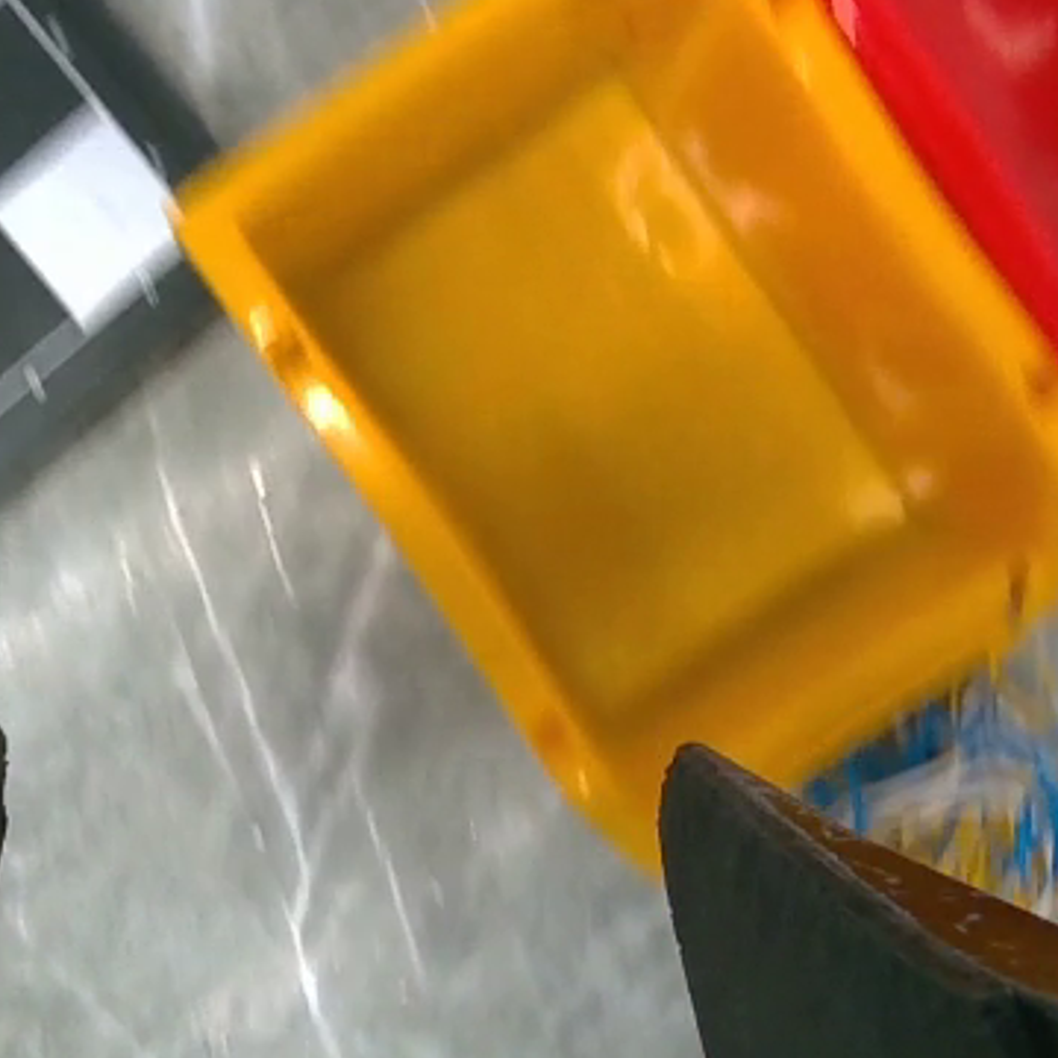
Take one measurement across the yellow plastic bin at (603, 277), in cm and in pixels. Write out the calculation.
Real span ≈ 18.0 cm
Edge pixels: (435, 28), (910, 708)
Span in pixels = sqrt((910 - 435)^2 + (708 - 28)^2) = 829 px
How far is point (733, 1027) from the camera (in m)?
0.12
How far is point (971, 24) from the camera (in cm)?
27.8
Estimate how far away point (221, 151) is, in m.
0.27
